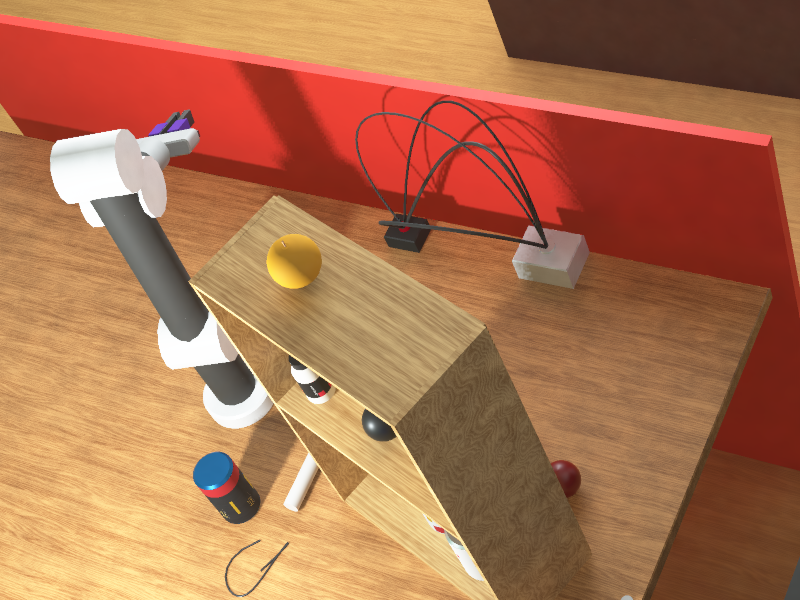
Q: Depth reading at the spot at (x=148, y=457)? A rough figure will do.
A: roughly 9 ft
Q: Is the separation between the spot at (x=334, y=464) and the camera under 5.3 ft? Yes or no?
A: no
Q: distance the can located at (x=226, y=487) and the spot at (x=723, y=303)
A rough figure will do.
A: roughly 3 ft
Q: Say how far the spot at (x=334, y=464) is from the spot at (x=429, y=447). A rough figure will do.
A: roughly 2 ft
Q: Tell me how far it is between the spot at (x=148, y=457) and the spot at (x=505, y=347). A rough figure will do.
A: roughly 2 ft
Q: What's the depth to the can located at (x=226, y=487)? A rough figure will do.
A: roughly 8 ft
